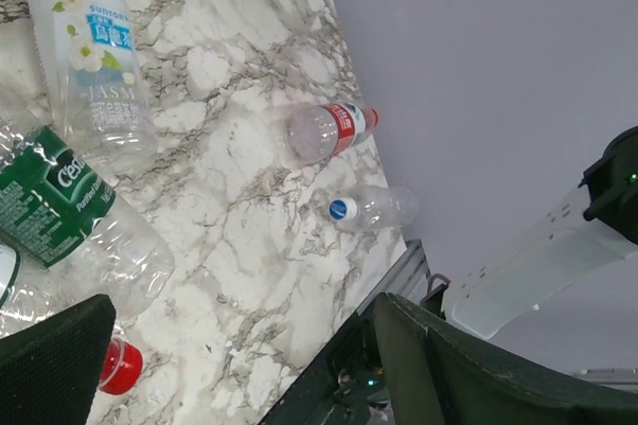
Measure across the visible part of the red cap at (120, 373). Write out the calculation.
True size ~ 3.0 cm
Edges: (113, 394), (130, 345)
Size in the image = sqrt((130 - 113)**2 + (394 - 345)**2) = 52 px
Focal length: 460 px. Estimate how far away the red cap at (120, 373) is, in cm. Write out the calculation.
Distance from the camera = focal length * true size / size in the image = 460 * 3.0 / 52 = 26.5 cm
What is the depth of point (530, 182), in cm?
72.3
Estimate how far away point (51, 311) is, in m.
0.29
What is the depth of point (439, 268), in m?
0.85
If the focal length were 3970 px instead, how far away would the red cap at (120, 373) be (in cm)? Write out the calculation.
Distance from the camera = focal length * true size / size in the image = 3970 * 3.0 / 52 = 229.0 cm
